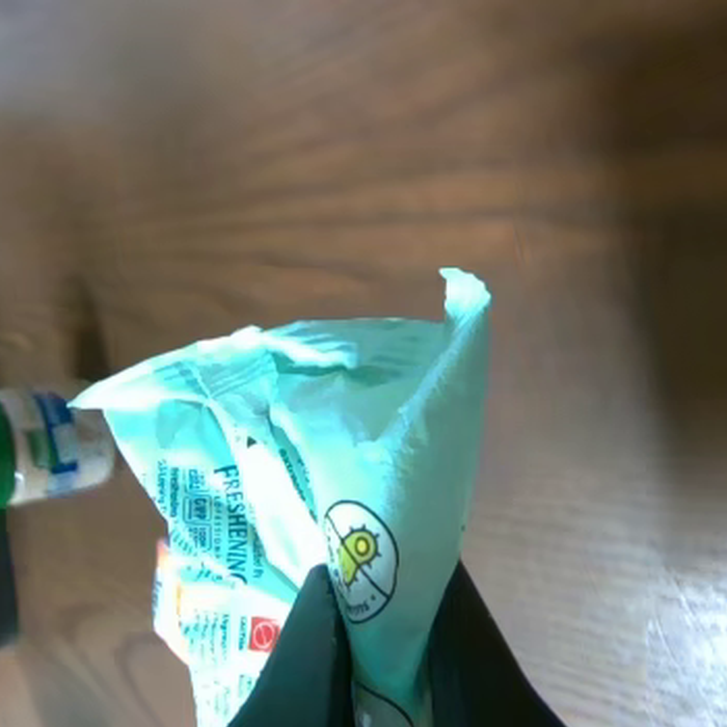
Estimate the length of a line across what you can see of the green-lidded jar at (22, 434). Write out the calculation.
True span ≈ 6.2 cm
Endpoints: (15, 389), (34, 500)
Span in the image = √((34 − 15)² + (500 − 389)²) = 113 px
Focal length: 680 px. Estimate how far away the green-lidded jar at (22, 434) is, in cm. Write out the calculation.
Distance from the camera = focal length × true span ÷ span in the image = 680 × 6.2 ÷ 113 = 37.3 cm
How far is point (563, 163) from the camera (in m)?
0.19
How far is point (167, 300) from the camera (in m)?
0.35
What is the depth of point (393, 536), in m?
0.07
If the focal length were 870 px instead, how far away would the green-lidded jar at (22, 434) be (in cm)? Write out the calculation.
Distance from the camera = focal length × true span ÷ span in the image = 870 × 6.2 ÷ 113 = 47.7 cm
